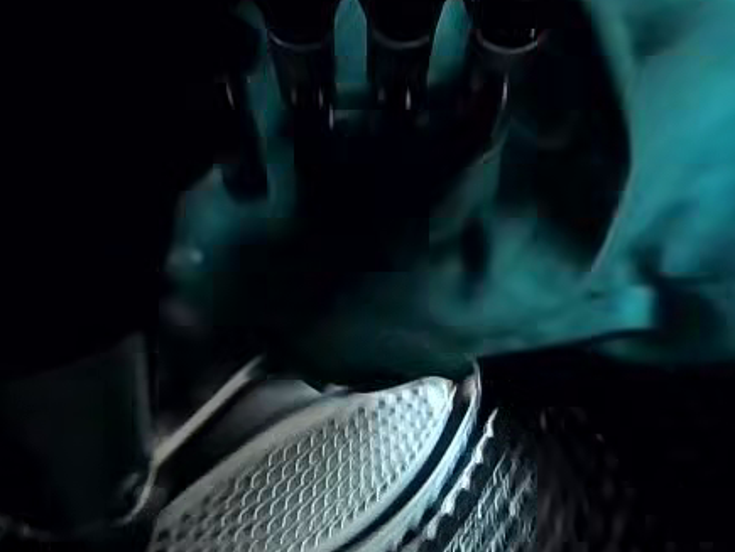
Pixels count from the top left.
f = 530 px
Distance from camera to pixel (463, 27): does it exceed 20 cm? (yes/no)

no

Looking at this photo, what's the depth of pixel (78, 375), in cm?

6 cm

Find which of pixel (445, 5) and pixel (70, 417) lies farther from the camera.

pixel (445, 5)

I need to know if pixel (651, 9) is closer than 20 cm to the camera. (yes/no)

yes

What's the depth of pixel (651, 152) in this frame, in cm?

14 cm

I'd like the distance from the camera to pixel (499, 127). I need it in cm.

13 cm

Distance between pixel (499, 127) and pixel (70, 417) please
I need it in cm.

11 cm

